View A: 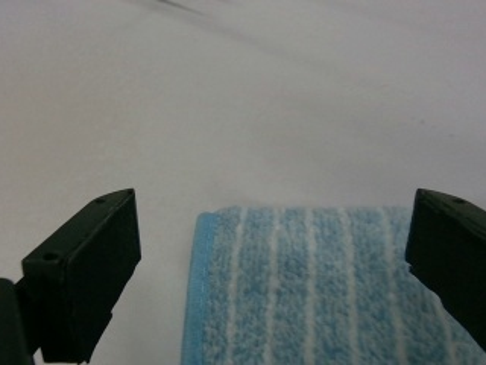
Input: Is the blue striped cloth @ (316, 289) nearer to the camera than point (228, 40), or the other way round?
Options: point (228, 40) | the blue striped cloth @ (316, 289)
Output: the blue striped cloth @ (316, 289)
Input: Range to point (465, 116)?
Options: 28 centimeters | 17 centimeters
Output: 17 centimeters
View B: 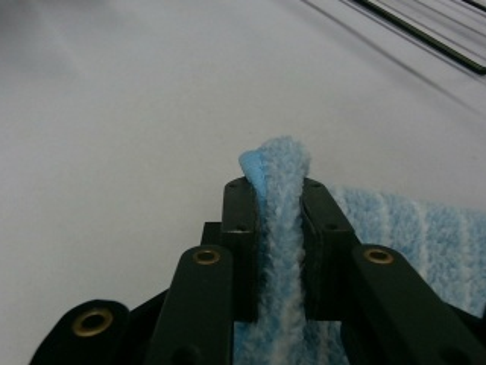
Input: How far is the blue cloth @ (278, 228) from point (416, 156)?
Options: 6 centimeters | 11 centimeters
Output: 11 centimeters
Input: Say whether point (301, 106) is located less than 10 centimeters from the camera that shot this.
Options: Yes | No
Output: No
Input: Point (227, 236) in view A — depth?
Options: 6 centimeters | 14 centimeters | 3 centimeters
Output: 14 centimeters
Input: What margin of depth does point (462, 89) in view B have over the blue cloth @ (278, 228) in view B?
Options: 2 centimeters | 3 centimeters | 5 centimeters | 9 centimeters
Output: 9 centimeters
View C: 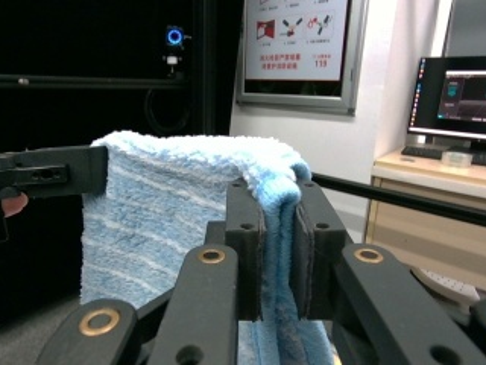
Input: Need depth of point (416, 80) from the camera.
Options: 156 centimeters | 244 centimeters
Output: 156 centimeters
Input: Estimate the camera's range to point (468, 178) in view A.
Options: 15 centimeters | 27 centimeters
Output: 15 centimeters
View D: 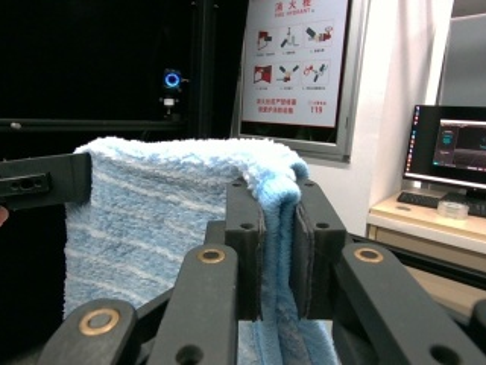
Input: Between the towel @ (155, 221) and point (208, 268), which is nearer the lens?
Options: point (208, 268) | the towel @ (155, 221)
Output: point (208, 268)
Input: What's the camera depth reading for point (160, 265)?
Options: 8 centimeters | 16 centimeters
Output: 16 centimeters
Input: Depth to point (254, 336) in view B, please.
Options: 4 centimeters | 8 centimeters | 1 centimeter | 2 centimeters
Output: 8 centimeters
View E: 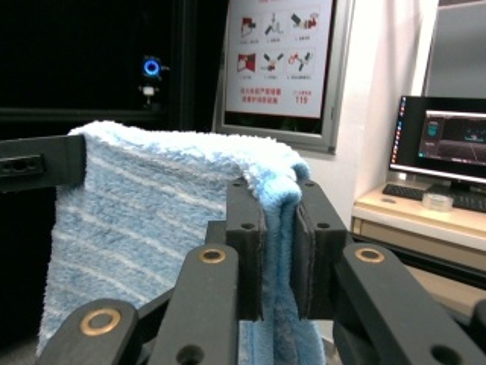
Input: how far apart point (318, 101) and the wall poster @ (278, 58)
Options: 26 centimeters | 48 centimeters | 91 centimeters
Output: 26 centimeters
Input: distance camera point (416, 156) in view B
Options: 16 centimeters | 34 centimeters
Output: 16 centimeters
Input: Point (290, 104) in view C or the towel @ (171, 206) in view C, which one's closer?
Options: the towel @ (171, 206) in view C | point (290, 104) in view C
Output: the towel @ (171, 206) in view C
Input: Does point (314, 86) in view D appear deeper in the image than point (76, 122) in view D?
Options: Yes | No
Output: Yes
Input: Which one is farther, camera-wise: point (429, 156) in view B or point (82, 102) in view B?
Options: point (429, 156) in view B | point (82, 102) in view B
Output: point (82, 102) in view B
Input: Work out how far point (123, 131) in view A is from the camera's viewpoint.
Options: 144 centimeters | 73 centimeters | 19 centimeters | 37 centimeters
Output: 19 centimeters
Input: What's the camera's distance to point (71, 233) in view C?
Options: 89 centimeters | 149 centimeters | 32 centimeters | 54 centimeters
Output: 149 centimeters
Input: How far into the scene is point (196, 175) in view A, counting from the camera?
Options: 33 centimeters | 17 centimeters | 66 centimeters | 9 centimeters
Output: 17 centimeters
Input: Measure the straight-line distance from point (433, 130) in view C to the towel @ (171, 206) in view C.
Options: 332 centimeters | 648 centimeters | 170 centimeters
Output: 170 centimeters
